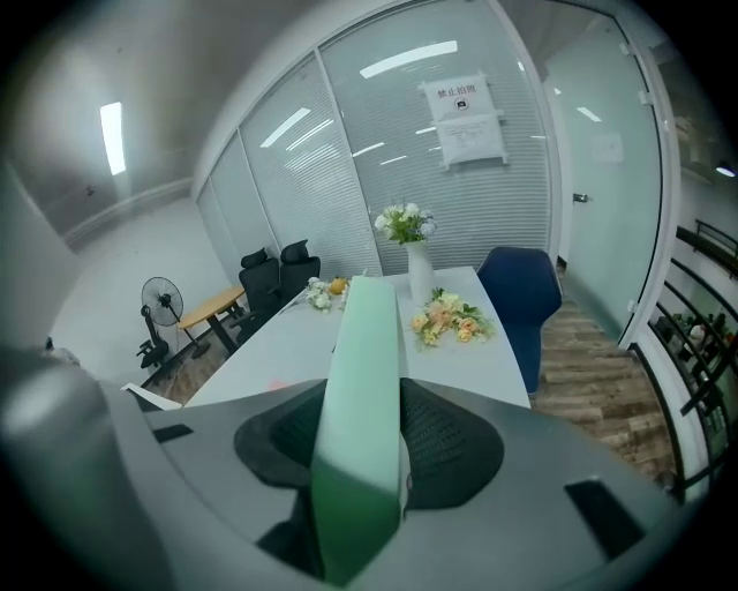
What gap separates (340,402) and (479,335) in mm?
448

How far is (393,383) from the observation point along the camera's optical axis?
99mm

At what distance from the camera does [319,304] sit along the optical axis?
2.543 feet

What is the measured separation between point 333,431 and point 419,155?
1.14m

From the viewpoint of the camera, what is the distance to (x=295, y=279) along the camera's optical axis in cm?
135.7

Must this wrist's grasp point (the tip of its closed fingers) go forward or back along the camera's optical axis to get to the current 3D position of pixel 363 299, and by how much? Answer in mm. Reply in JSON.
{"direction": "forward", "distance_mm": 24}

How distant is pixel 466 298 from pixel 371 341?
585mm

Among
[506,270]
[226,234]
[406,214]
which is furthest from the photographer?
[226,234]

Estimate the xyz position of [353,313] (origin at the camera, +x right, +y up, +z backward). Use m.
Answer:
(-0.009, -0.013, -0.124)

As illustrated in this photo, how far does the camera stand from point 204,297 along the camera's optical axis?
267.8 centimetres

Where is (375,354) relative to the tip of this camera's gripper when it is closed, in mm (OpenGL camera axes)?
(13, 15, -1)

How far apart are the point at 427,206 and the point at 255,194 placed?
5.566 ft

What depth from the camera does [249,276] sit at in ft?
5.76

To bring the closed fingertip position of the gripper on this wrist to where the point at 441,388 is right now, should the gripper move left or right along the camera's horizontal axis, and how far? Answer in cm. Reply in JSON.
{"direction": "right", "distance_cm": 4.8}

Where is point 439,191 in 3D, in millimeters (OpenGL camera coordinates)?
(411, 582, -849)

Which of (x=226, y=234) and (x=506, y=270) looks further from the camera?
(x=226, y=234)

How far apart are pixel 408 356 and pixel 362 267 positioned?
1.00 meters

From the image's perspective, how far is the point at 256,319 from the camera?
4.727ft

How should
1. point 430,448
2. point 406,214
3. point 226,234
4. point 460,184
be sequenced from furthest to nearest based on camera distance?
point 226,234 > point 460,184 > point 406,214 > point 430,448

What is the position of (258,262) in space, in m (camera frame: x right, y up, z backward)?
(-1.228, 0.370, -1.793)

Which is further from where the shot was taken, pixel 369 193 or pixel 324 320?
pixel 369 193

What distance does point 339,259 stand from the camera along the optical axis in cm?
141.6

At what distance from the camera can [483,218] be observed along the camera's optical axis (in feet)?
2.68

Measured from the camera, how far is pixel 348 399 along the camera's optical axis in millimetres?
93

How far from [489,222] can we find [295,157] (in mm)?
1423

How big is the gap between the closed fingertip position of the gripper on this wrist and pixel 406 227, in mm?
466

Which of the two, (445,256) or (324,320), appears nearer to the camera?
(324,320)
